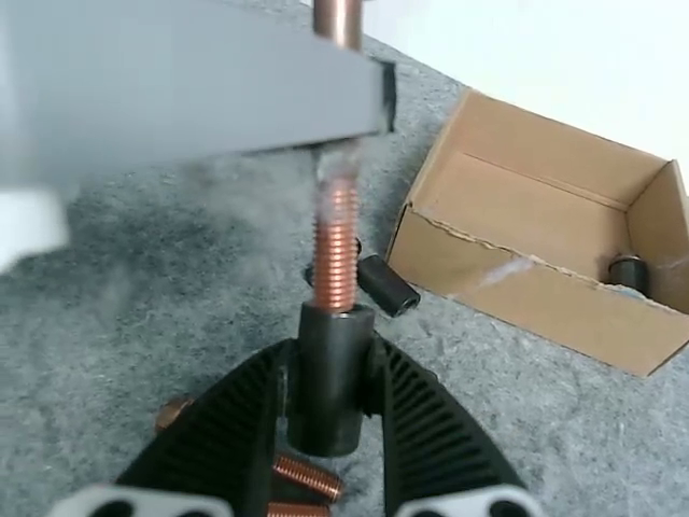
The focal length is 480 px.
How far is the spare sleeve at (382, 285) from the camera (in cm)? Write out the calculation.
True size ≈ 1.9 cm
Edge pixels: (371, 297), (396, 272)
Size in pixels = √((396 - 371)² + (297 - 272)²) = 35 px
Depth = focal length × true size / size in pixels = 480 × 1.9 / 35 = 26.1 cm
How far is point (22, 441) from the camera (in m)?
0.18
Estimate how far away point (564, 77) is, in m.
0.42
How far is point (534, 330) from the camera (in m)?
0.26
